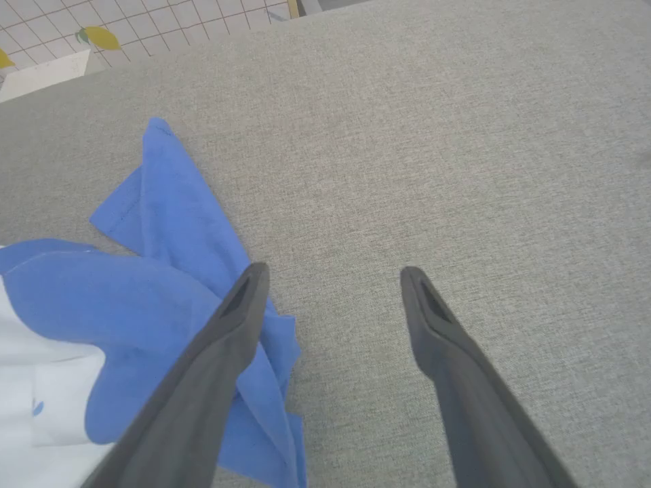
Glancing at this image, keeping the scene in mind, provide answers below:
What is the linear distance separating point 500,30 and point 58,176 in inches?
14.78

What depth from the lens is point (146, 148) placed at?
0.218 meters

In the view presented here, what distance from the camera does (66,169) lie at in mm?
250

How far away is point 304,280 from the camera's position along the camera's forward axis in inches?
7.52

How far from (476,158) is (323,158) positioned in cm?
10.0

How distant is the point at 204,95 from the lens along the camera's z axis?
0.895 ft

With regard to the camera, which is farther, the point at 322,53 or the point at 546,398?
the point at 322,53

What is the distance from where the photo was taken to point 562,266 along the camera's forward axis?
0.608ft

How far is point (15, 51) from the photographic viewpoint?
69.4cm

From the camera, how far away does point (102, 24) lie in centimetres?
69.0

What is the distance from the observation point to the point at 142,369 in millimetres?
152

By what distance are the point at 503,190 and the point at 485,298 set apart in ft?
0.235

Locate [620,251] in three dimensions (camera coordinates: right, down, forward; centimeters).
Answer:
(16.8, 0.4, 18.7)

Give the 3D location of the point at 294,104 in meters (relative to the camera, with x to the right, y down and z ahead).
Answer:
(-0.023, -0.106, 0.254)

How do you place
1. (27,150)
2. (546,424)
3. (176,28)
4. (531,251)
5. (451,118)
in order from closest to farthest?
(546,424), (531,251), (451,118), (27,150), (176,28)

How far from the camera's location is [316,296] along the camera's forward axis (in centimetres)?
18.7

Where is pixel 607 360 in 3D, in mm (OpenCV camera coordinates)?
(142, 59, 165)

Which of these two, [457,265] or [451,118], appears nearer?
[457,265]

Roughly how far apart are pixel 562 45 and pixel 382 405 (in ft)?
1.008

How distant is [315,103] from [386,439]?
223 millimetres

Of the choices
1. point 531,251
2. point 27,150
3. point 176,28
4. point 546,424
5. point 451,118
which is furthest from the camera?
point 176,28

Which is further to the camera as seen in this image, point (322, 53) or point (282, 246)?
point (322, 53)

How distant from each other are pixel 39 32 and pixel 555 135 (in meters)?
0.964
